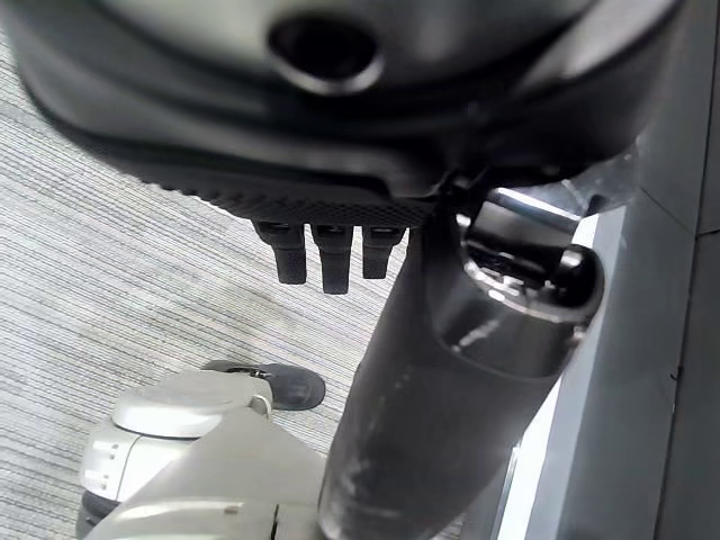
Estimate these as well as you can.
Kindly provide the distance between point (61, 390) and point (147, 82). In centimetres, please.

62.1

Tell me how far into the scene point (12, 242) sits, measured from the camera. In centimetres, please.

47.1

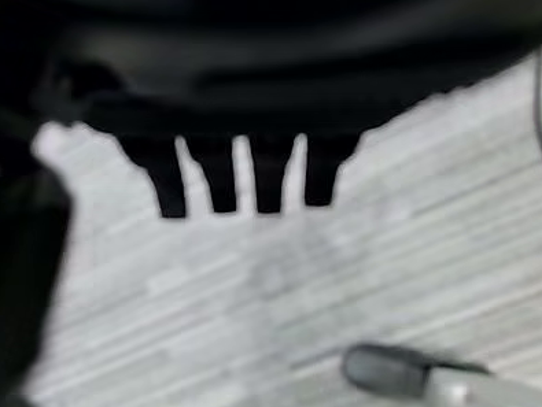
Kindly provide the distance between point (3, 281) and point (30, 278). In centimetres, please.

0.5

Tell me how far into the scene point (155, 324) sits, measured from the camera. In centimetres, please.

70.1

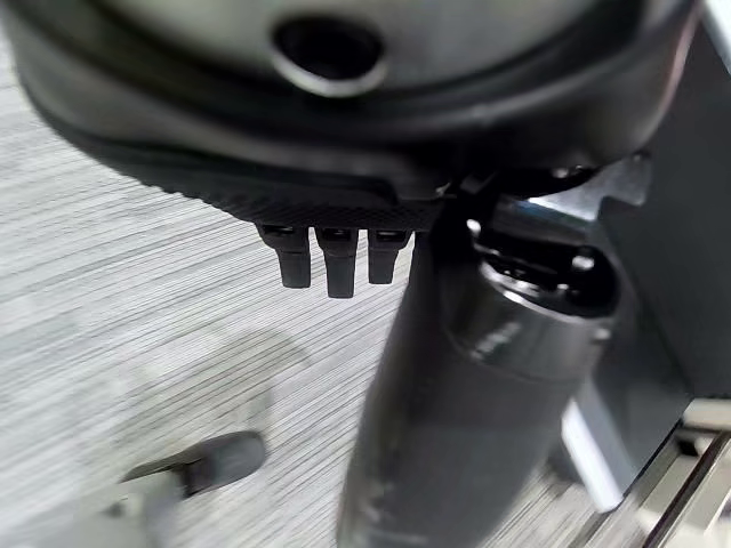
Kindly provide the distance between point (430, 208) and point (376, 445). In centimetres, please.

6.8

Tell me how far into the scene point (376, 445) sits, measured from the camera. In centimetres, please.

9.8

